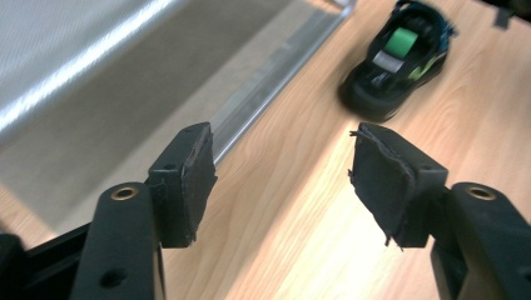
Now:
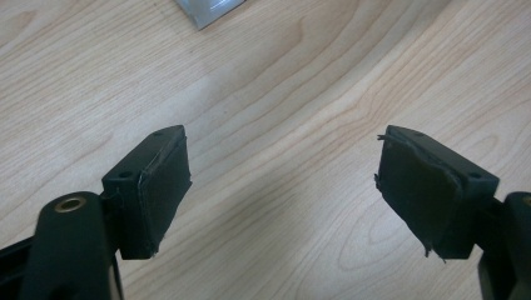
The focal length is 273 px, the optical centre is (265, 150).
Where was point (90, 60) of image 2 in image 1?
out of view
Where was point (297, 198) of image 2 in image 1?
out of view
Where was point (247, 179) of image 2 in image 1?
out of view
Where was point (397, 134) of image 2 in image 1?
on the gripper
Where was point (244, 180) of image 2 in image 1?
out of view
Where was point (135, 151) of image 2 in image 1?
on the gripper
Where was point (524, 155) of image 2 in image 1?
out of view
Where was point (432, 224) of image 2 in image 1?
on the gripper
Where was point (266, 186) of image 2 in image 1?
out of view
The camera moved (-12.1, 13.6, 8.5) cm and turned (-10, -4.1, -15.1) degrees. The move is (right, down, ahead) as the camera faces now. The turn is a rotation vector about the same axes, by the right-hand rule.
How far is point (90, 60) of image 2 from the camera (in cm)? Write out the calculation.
Match in image 1: out of view, so can't triangulate
Depth ≈ 15.8 cm
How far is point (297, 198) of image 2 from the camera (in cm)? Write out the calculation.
Match in image 1: out of view, so can't triangulate
Depth ≈ 14.7 cm
